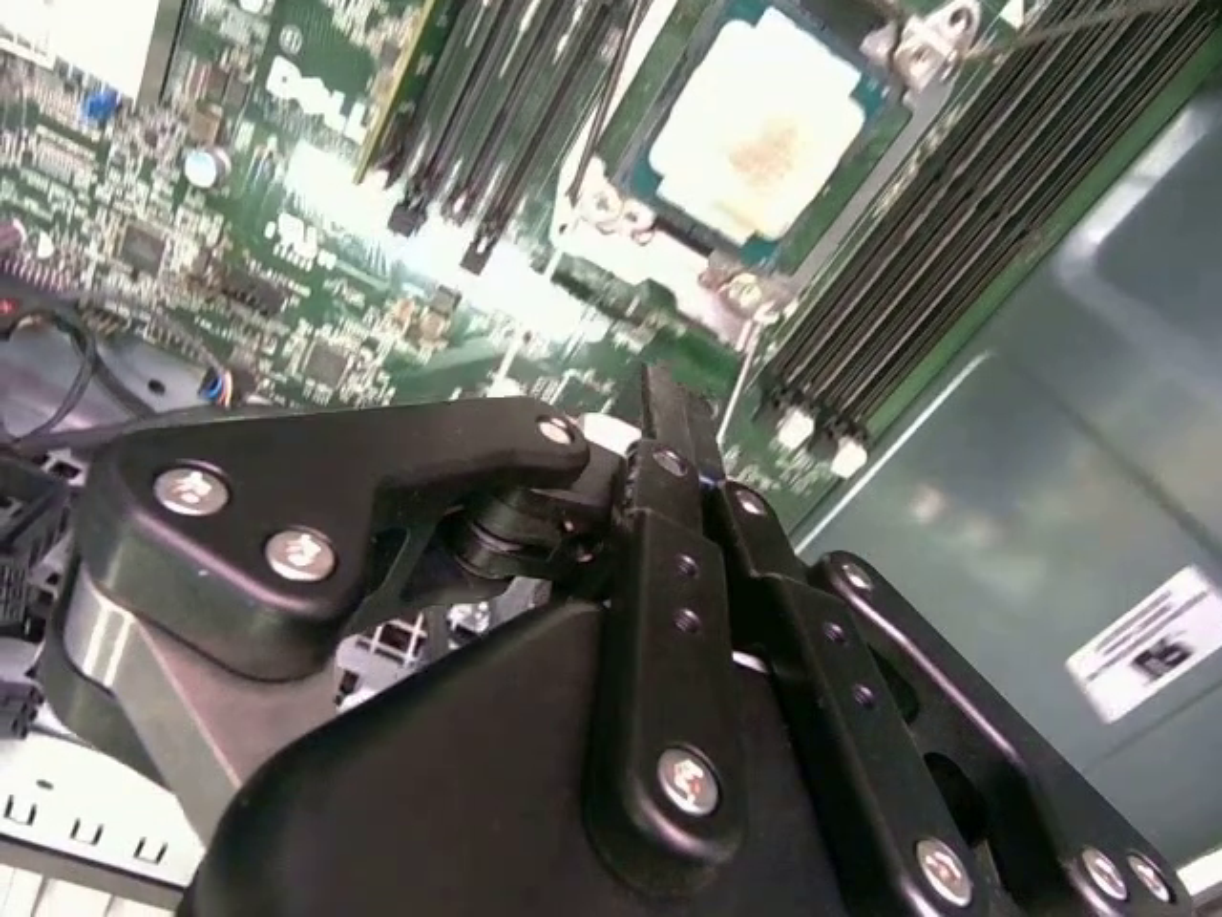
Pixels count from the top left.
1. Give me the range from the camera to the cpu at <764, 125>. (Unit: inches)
The camera is 7.5 inches from the cpu at <764, 125>.
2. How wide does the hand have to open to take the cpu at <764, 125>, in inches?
About 1.7 inches, judging by the image.
